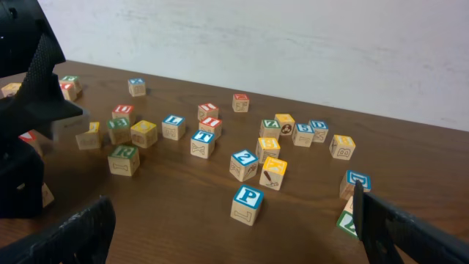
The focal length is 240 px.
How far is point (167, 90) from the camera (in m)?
0.577
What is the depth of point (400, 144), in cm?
48.2
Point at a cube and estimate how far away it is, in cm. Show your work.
Position in the image: (248, 198)
Endpoints: (239, 220), (253, 188)
Size in the image = sqrt((253 - 239)**2 + (220 - 188)**2) = 35 px
Actual size ~ 4.1 cm
Depth = focal length * actual size / size in the image = 240 * 4.1 / 35 = 28.1 cm
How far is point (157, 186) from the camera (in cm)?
31.8
